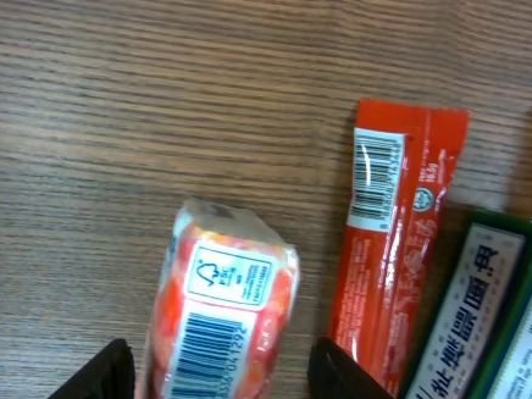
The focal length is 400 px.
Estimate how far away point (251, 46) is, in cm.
12.6
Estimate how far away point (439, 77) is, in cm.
13.2
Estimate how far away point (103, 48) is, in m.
0.12
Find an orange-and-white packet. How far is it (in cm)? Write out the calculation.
Position in the image: (223, 293)
Edge pixels: (154, 316), (279, 342)
Apparent size = sqrt((279 - 154)**2 + (342 - 316)**2) = 128 px
True size ~ 2.9 cm
Distance = focal length * true size / apparent size = 400 * 2.9 / 128 = 9.1 cm
